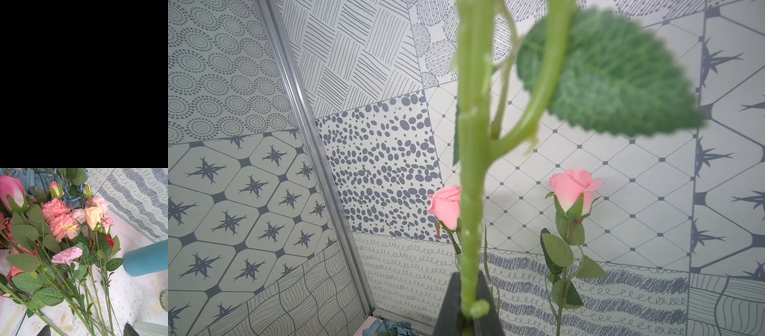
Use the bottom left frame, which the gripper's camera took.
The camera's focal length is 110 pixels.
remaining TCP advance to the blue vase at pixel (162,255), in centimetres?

The blue vase at pixel (162,255) is 24.9 cm ahead.

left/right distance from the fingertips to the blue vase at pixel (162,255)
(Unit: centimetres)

22.2 cm right, approximately.

